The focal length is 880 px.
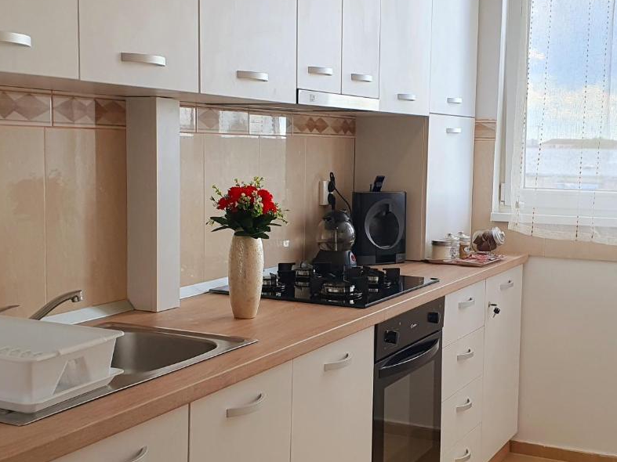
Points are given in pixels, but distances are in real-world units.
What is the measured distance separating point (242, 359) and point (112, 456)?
1.41ft

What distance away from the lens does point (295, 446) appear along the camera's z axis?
2113mm

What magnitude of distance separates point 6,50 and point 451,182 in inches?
97.1

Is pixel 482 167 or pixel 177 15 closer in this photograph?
pixel 177 15

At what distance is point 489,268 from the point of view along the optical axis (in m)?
3.45

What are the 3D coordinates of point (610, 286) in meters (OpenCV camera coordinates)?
(1.29, 0.24, 3.78)

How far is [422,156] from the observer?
11.7ft

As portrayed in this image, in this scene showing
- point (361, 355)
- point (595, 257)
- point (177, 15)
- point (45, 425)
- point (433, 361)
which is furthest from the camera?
point (595, 257)

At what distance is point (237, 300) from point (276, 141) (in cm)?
96

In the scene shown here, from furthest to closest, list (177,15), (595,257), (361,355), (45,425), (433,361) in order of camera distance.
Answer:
(595,257), (433,361), (361,355), (177,15), (45,425)

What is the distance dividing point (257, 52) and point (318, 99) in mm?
335

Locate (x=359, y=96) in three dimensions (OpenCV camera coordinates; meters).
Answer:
(0.17, -0.44, 2.92)

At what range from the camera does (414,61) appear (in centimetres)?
329

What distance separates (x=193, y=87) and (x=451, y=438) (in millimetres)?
1738

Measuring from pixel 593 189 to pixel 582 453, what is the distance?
1.17m

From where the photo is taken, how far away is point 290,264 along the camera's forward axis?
3.03 metres

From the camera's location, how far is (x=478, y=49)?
3.91 m

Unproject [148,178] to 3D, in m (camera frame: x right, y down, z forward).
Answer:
(-0.43, -0.14, 2.39)

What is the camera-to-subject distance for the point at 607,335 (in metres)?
3.80

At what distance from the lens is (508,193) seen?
12.9ft

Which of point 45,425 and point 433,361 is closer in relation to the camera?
point 45,425

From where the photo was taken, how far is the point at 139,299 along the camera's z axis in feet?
8.00

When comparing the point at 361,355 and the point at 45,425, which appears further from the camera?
the point at 361,355
